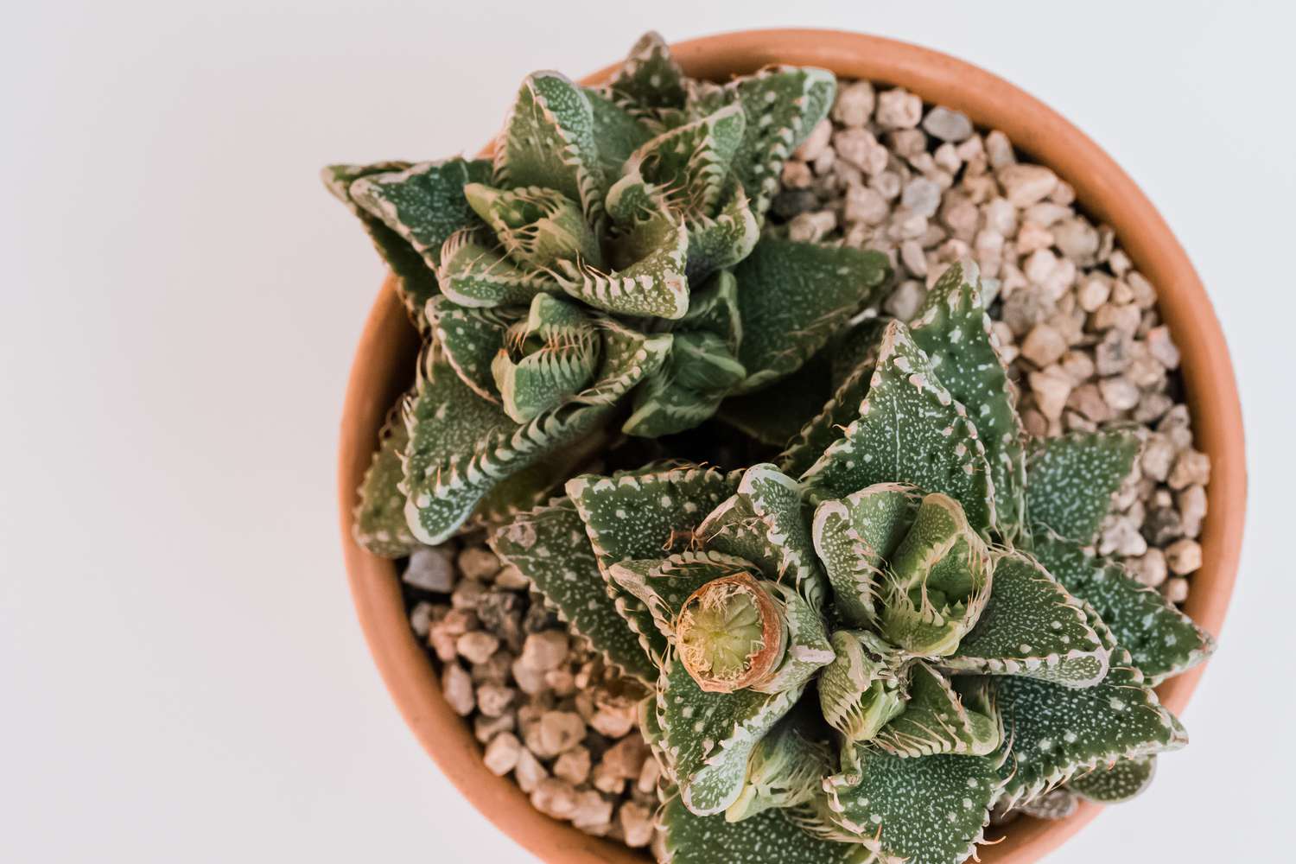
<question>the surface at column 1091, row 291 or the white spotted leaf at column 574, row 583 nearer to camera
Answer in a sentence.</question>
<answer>Of the white spotted leaf at column 574, row 583 and the surface at column 1091, row 291, the one nearer the lens is the white spotted leaf at column 574, row 583.</answer>
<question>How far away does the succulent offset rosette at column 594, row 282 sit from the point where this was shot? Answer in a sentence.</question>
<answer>The depth of the succulent offset rosette at column 594, row 282 is 0.190m.</answer>
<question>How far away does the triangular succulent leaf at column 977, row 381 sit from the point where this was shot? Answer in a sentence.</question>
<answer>The triangular succulent leaf at column 977, row 381 appears at a camera distance of 0.198m.</answer>
